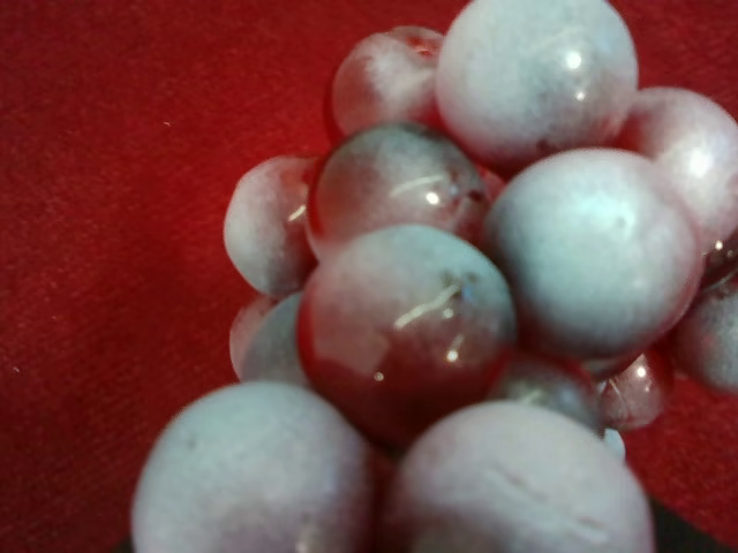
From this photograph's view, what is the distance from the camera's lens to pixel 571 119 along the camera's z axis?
0.305 ft

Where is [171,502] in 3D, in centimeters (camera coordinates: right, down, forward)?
(-2.0, 2.2, 7.1)

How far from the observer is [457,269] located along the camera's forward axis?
84 millimetres

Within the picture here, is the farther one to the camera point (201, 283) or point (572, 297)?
point (201, 283)

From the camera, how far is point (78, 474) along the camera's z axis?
0.17m

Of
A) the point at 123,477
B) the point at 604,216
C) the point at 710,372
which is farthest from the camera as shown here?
the point at 123,477

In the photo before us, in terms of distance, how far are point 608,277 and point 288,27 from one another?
13.7 centimetres

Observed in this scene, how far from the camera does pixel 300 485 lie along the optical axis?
0.07m

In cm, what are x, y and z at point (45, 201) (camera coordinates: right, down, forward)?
(-8.5, -2.0, 18.5)

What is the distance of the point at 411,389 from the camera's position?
3.22 inches

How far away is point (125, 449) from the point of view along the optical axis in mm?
170

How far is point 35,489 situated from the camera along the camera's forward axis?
168 millimetres

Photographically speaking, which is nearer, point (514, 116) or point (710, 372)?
point (514, 116)

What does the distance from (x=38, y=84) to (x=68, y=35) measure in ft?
0.05

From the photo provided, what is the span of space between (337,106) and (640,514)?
80 mm

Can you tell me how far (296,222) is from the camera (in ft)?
0.37

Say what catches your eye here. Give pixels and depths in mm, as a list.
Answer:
- grapes (461, 289): 83 mm

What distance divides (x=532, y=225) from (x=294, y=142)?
4.33 inches
